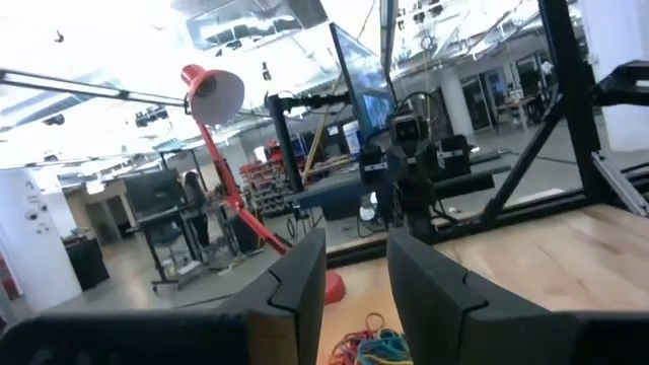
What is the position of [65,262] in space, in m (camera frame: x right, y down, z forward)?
(-3.026, 0.884, 3.750)

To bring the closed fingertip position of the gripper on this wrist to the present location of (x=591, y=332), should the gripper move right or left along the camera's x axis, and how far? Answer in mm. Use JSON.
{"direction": "right", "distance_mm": 18}

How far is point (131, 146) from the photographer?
4.47 meters

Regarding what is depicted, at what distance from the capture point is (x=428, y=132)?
0.54 m

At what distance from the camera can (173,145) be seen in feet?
14.88

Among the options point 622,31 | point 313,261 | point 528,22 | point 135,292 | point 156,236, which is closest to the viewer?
point 313,261

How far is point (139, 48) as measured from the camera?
11.872 feet

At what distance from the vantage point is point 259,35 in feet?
12.69

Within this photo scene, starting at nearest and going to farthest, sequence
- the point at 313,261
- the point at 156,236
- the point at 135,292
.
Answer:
the point at 313,261
the point at 135,292
the point at 156,236

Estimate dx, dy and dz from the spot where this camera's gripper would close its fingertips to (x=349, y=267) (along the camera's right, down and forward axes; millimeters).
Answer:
(29, 127, 478)

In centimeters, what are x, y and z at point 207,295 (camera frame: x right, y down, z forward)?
(-99.0, 90.7, 269.5)

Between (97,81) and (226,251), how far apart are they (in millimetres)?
2535

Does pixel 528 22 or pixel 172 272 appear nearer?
pixel 172 272

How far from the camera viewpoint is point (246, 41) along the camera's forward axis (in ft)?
12.80

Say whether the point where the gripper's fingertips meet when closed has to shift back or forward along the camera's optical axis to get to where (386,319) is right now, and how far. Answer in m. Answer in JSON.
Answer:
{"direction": "forward", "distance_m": 0.306}

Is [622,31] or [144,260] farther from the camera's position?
[144,260]

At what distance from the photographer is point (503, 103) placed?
13.974 ft

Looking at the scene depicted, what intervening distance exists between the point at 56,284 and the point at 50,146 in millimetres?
1844

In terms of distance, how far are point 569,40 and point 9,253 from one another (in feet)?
15.63

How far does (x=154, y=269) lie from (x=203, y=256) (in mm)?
652

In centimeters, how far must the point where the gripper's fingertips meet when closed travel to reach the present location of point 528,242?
49.4

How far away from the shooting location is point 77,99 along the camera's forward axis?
415.9 centimetres

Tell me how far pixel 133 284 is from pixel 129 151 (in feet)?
6.29

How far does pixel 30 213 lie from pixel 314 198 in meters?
4.08

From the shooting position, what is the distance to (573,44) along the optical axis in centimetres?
57.8

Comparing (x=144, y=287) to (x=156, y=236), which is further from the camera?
(x=156, y=236)

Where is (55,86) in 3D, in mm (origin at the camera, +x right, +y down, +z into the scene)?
(-3054, -1110, 3643)
